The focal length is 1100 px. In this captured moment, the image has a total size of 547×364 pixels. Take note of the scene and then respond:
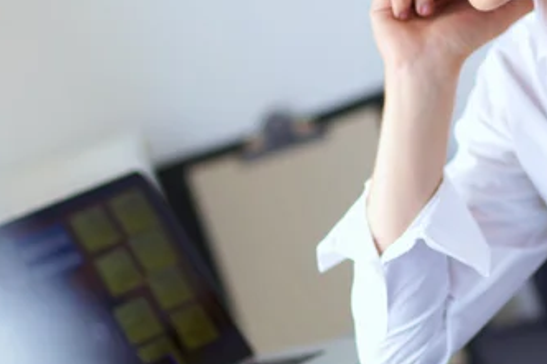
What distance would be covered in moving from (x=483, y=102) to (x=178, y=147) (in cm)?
78

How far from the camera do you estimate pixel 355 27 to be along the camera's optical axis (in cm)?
213

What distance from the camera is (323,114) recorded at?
2.16 m

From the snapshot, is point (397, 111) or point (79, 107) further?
point (79, 107)

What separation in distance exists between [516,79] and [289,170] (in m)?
0.79

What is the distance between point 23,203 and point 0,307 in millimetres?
336

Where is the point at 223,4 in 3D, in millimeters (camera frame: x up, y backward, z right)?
(331, -2047, -94)

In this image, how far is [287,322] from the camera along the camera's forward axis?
2.16 m

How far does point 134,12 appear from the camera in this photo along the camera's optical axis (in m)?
2.00

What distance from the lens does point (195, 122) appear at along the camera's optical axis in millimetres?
2084

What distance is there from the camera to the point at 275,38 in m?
2.09

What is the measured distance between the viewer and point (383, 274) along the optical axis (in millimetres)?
1316

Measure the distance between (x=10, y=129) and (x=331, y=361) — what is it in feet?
2.63

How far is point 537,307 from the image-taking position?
7.11ft

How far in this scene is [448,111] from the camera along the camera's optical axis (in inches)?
52.7

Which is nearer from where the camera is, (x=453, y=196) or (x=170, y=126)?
(x=453, y=196)

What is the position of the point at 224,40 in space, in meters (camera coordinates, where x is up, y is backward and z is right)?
(0.27, -2.06, -0.09)

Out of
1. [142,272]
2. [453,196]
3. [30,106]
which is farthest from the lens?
[30,106]

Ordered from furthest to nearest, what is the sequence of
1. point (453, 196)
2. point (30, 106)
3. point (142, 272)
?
point (30, 106), point (142, 272), point (453, 196)

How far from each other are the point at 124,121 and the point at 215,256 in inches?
12.4

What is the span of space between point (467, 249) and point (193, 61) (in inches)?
35.2

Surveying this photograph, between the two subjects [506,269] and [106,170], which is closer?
[506,269]

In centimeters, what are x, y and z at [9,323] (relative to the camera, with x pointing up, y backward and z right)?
(-19, -149, -35)
